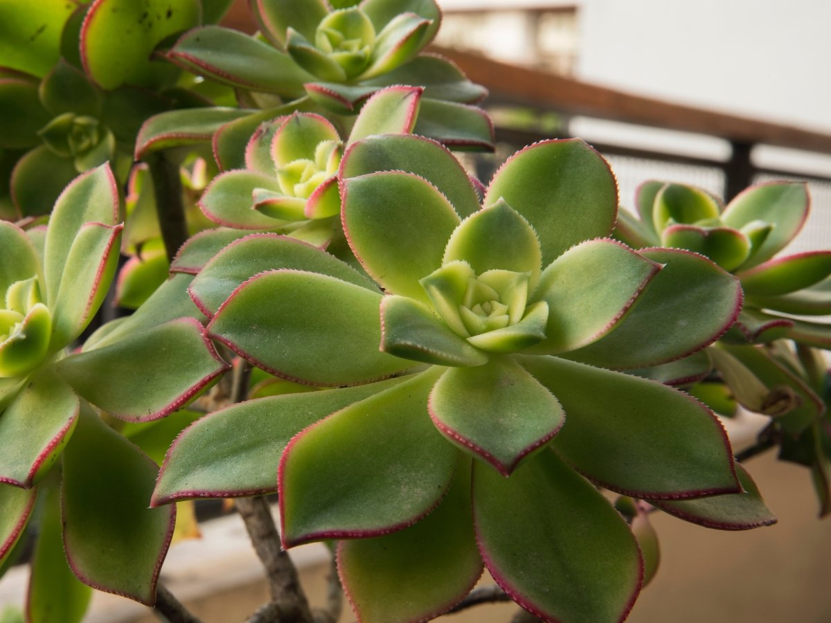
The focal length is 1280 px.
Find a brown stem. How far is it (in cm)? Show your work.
Pixel: (269, 536)
Edges: (235, 361), (288, 619)
Size in the image = sqrt((288 - 235)^2 + (619 - 361)^2) = 263 px
Physical size: about 9.7 cm
Depth = focal length * physical size / size in the image = 1280 * 9.7 / 263 = 47.2 cm
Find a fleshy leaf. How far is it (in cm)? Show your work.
Pixel: (246, 442)
Edges: (155, 491), (397, 381)
Size in the image = sqrt((397 - 155)^2 + (491 - 381)^2) = 266 px
Physical size: about 6.9 cm
Depth = focal length * physical size / size in the image = 1280 * 6.9 / 266 = 33.2 cm
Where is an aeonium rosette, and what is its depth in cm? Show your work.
Pixel: (465, 383)
Edges: (208, 331), (726, 441)
Size in the image = sqrt((726 - 208)^2 + (441 - 331)^2) = 530 px
Physical size: about 14.0 cm
Depth = focal length * physical size / size in the image = 1280 * 14.0 / 530 = 33.8 cm
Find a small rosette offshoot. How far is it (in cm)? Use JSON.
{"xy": [38, 408], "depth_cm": 36.6}
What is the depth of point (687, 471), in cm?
32.3
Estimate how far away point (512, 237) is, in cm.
34.3
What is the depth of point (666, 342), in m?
0.333
